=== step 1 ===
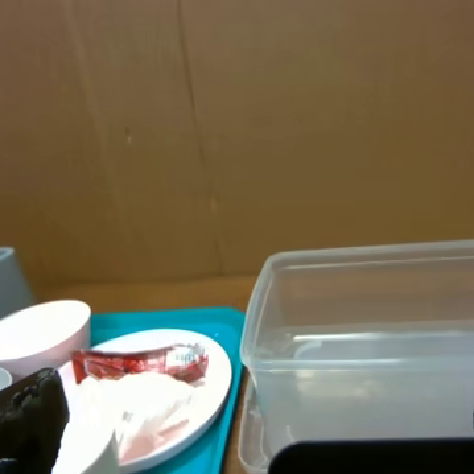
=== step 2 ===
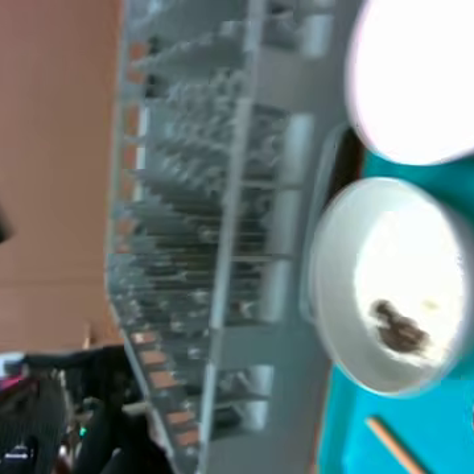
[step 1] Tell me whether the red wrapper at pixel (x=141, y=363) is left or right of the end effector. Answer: Left.
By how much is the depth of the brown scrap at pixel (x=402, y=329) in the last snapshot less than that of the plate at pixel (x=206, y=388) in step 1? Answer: 15 cm.
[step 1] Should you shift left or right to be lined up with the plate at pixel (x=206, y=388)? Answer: Left.
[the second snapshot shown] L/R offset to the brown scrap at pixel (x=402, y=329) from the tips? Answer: Right 8 cm.
